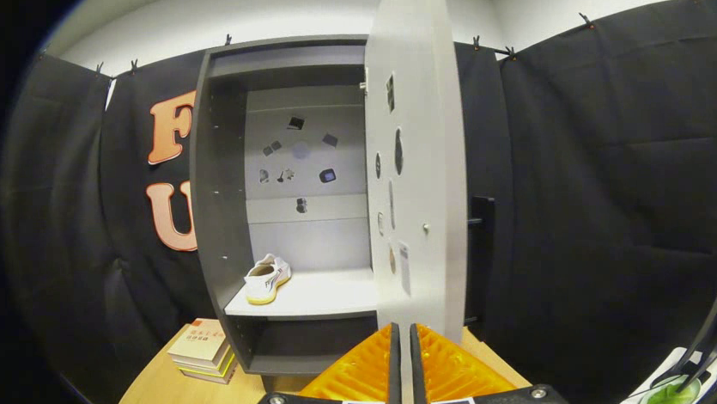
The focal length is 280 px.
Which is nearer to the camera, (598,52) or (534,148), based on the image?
(598,52)

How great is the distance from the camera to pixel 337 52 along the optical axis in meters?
0.572

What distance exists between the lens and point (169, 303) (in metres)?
1.005

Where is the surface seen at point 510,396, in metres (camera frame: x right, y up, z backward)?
(0.046, -0.074, -0.060)

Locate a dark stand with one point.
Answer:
(714,315)

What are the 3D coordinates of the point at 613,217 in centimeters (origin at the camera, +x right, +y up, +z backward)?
(93.1, -6.0, -72.1)

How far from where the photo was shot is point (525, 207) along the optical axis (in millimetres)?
1147

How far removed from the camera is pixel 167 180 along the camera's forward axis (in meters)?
0.956

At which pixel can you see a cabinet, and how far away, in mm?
(218, 216), 627 mm

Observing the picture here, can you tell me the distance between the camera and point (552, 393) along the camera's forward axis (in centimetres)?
5.4

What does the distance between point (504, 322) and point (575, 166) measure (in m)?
0.982

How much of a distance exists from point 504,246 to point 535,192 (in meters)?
0.329

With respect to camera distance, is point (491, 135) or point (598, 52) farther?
point (491, 135)

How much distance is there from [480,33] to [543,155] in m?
0.869

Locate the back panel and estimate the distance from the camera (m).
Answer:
[304,156], 0.833 m

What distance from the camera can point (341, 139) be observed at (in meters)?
0.837

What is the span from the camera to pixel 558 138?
94.7 centimetres

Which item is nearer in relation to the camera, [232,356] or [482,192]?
[232,356]

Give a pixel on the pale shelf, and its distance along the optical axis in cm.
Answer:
(321, 300), 59.3 cm

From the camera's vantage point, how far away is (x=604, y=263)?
2.468 ft

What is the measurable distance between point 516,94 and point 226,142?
1270mm
